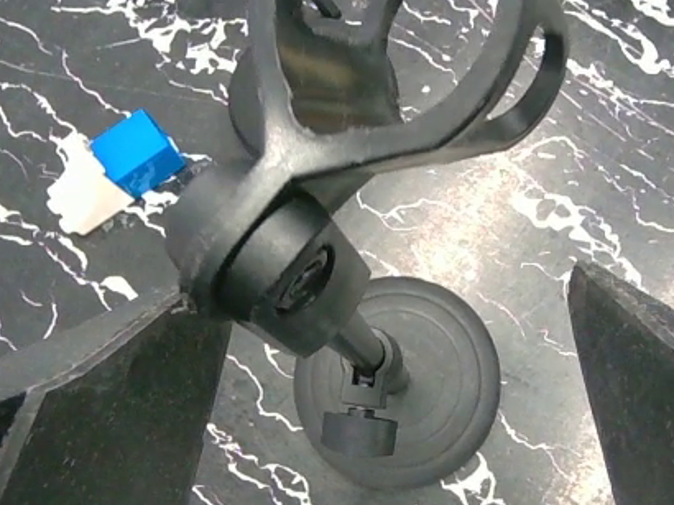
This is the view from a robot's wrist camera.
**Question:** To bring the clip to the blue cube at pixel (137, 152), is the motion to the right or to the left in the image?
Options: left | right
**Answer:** left

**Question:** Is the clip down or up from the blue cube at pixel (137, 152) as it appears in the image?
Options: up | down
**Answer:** down

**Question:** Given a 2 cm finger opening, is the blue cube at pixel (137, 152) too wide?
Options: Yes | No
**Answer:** Yes

